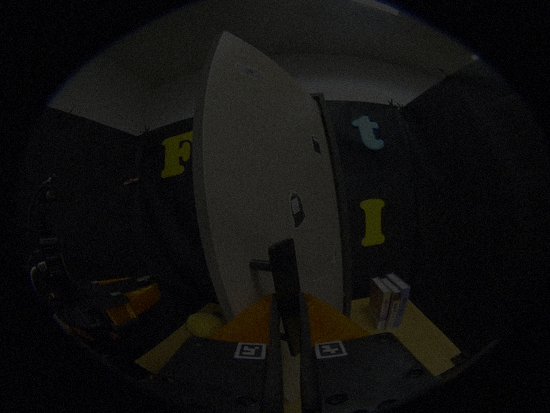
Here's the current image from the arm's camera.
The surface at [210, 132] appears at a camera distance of 0.113 meters.
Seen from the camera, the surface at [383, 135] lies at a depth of 0.931 meters.
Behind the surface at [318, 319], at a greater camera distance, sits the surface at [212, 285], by 0.864 meters.
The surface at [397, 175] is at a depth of 0.920 meters.
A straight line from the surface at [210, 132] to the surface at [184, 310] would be 1.253 meters long.
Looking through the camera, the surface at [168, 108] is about 0.919 meters away.
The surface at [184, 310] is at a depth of 0.899 meters.
